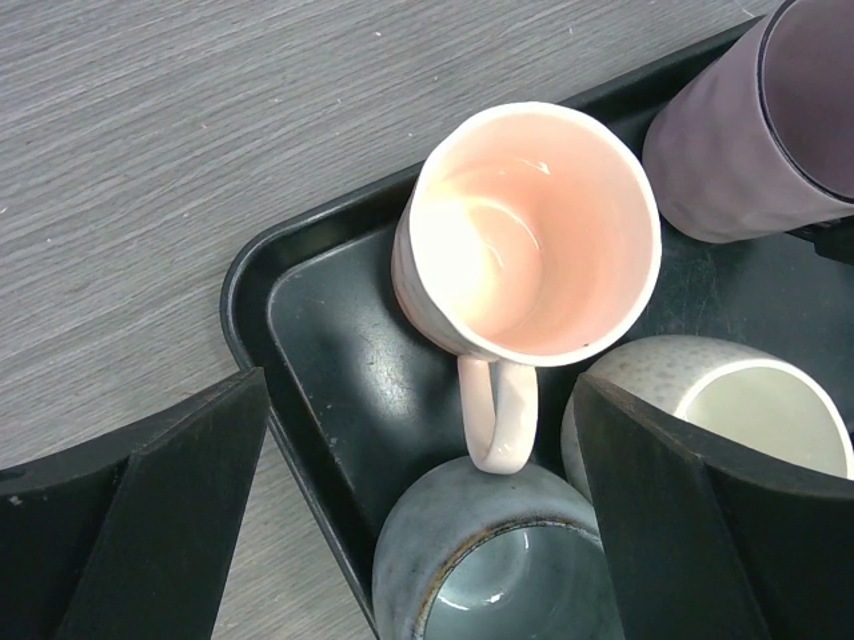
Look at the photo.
Operator: Along the gripper's pointing direction, how far is the fingertip plane from the mauve cup at pixel [749, 154] (cm)? Reply in plain English.
Robot: Close to 9.9 cm.
Operator: I'm aiming for the grey-green cup at pixel [487, 556]: left or right from here? Reply in plain English.
Robot: That's right.
Operator: Relative to my fingertips, how far to the side is the mauve cup at pixel [749, 154] (cm)? Reply in plain English.
Robot: Roughly 12.8 cm right.
